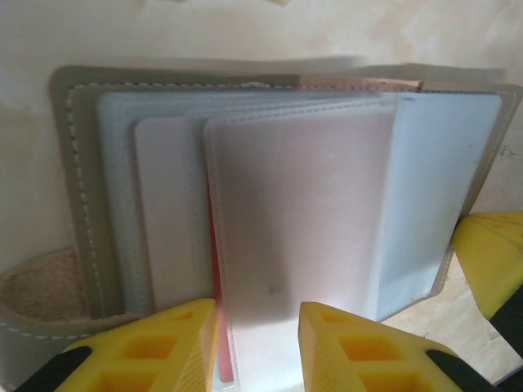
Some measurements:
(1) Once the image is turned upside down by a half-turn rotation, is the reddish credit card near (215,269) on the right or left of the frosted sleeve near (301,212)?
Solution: right
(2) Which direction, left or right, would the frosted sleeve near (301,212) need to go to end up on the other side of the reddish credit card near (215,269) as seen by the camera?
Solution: left
